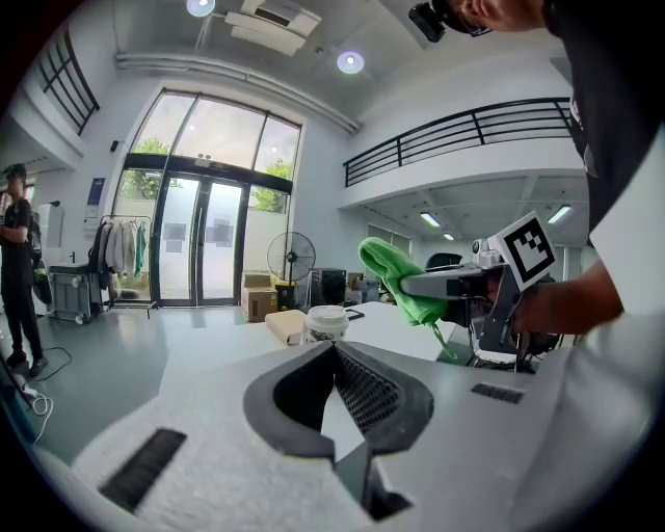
Give the range difference of the spot at (364,165) relative to the spot at (387,335). Roughly is fine.
Answer: 10 feet.
distance camera the spot at (308,221)
Roughly is fine.
Answer: 11 feet.
Can you tell how far the spot at (302,250) is from the camera? Roughly is fine.
Answer: 9 feet.
Looking at this photo, what's the depth of the spot at (324,287)? Roughly is fine.
Answer: 10 feet.
